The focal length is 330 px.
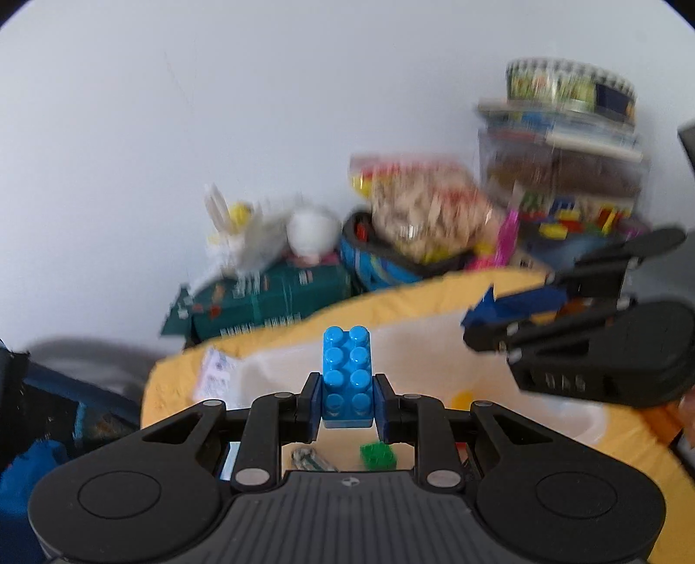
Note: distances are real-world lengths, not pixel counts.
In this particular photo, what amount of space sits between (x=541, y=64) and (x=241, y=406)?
0.59 meters

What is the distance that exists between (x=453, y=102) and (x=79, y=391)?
954 millimetres

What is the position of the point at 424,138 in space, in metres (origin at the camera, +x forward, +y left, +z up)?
(0.585, -0.158, 0.349)

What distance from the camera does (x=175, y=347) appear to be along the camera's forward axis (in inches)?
28.13

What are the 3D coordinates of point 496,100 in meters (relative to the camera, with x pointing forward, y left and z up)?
(0.553, -0.331, 0.465)

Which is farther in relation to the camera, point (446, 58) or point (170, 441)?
point (446, 58)

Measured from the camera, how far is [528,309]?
182 millimetres

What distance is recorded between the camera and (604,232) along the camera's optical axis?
44.9cm

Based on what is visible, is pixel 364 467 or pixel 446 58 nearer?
pixel 364 467

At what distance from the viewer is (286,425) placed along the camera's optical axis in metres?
0.10

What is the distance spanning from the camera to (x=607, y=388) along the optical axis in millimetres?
89

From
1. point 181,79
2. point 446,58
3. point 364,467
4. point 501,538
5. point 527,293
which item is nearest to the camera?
point 501,538

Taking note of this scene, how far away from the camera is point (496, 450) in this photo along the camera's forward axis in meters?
0.07

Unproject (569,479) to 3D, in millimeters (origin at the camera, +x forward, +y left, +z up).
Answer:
(51, -49, -37)

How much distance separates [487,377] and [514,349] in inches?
8.24

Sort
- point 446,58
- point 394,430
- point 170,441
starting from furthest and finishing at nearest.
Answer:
1. point 446,58
2. point 394,430
3. point 170,441

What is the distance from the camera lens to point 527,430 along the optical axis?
0.253 feet

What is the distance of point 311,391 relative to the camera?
126 millimetres

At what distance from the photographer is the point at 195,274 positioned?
636mm

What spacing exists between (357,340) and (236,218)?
0.37 meters

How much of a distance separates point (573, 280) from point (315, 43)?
22.98 inches

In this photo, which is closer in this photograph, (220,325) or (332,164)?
(220,325)

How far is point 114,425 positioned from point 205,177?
0.60 metres
